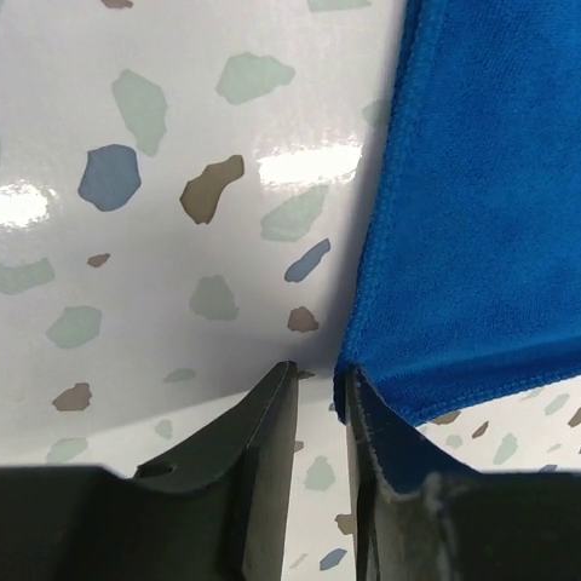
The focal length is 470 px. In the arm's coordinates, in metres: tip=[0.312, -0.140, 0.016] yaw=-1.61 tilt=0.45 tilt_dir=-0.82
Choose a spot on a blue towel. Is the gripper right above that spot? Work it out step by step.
Blue towel: at (546, 241)
Where the gripper would land: (313, 360)
Gap right in the image ~ 0.080 m
Gap up in the image ~ 0.033 m
Image right, in the arm's axes = (cos(yaw), sin(yaw)) = (cos(-1.61), sin(-1.61)) = (-0.039, -0.999)
Image up, in the arm's axes = (-sin(yaw), cos(yaw)) = (0.999, -0.039)
Move = gap right * image right + gap up * image up = 0.080 * (-0.039, -0.999) + 0.033 * (0.999, -0.039) = (0.030, -0.081) m
New position = tip + move = (0.312, -0.140) + (0.030, -0.081) = (0.342, -0.221) m
Distance to move = sqrt(0.030**2 + (-0.081)**2) = 0.086 m
Lined up (within 0.02 m)? 0.086 >= 0.02, so no
